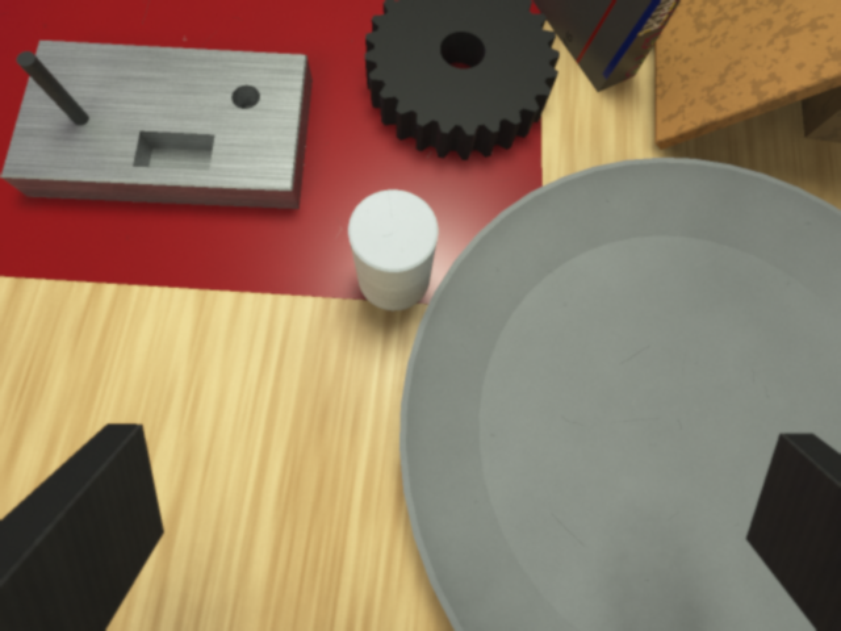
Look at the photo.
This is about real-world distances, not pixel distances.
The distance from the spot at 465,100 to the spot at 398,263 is 6.7 centimeters.
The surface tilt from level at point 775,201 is 26 degrees.
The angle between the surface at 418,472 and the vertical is 60 degrees.
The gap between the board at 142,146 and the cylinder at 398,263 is 2.6 centimeters.
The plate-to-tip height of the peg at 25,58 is 2.4 centimeters.
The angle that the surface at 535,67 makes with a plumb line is 90 degrees.
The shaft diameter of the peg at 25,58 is 0.5 centimeters.
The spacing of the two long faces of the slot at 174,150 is 1.2 centimeters.
